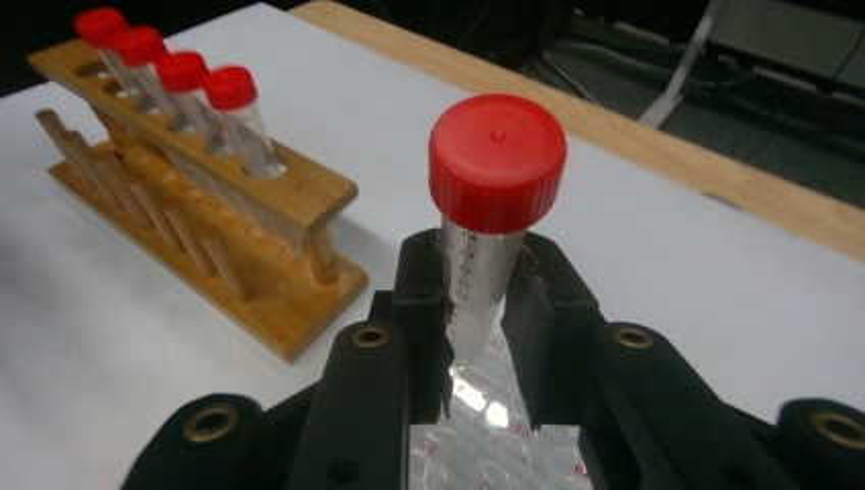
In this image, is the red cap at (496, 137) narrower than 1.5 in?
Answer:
Yes
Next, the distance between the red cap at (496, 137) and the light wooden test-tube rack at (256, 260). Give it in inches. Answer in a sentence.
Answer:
The red cap at (496, 137) and the light wooden test-tube rack at (256, 260) are 9.3 in apart.
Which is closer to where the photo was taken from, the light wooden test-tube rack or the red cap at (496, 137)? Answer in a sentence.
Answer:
Of the red cap at (496, 137) and the light wooden test-tube rack, the one nearer the lens is the red cap.
